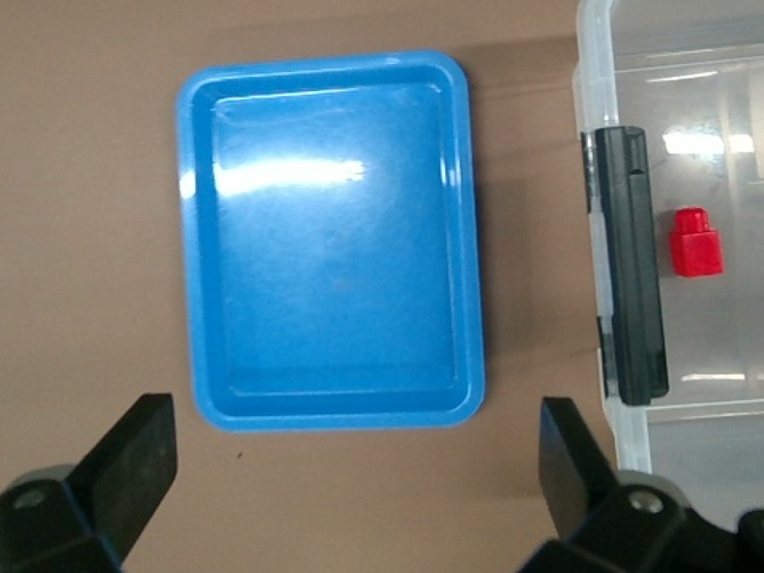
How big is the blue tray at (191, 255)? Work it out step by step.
Real size ≈ 33.4 cm
Edges: (319, 59), (342, 428)
Apparent size = √((342 - 319)² + (428 - 59)²) = 370 px
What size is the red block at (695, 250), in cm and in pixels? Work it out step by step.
Real size ≈ 5.9 cm
Edges: (690, 209), (699, 277)
Apparent size = √((699 - 690)² + (277 - 209)²) = 69 px
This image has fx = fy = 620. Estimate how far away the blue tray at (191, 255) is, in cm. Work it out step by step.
Depth = focal length · real size / apparent size = 620 · 33.4 / 370 = 56.0 cm
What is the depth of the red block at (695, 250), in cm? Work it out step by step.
Depth = focal length · real size / apparent size = 620 · 5.9 / 69 = 53.0 cm
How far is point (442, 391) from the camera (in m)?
0.570
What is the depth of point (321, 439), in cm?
58.5
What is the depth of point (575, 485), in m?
0.117
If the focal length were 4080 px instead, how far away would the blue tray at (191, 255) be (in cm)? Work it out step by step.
Depth = focal length · real size / apparent size = 4080 · 33.4 / 370 = 368.3 cm
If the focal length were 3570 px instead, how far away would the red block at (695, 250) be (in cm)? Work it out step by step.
Depth = focal length · real size / apparent size = 3570 · 5.9 / 69 = 305.3 cm
